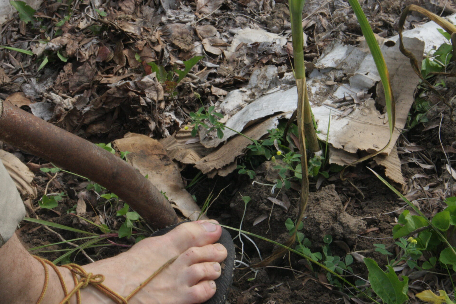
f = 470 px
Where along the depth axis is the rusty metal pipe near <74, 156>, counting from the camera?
In camera coordinates, the rusty metal pipe near <74, 156> has a depth of 54.8 cm.
